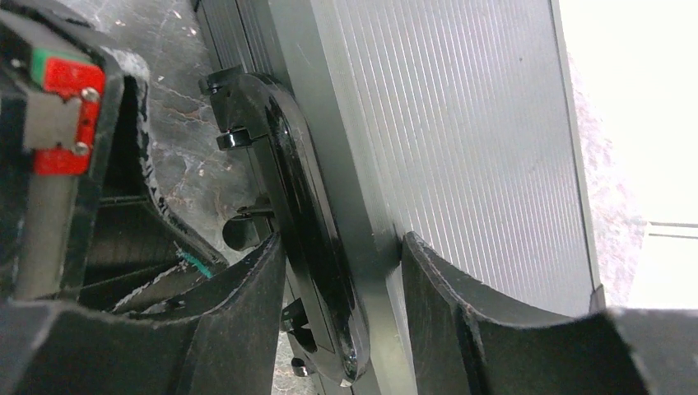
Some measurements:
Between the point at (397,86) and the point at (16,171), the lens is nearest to the point at (16,171).
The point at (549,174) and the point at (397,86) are 130 mm apart.
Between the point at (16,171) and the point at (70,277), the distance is 28 mm.
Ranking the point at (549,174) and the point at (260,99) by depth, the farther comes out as the point at (549,174).
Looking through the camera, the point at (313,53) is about 127 mm away.
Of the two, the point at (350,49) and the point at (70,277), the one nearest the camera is the point at (70,277).
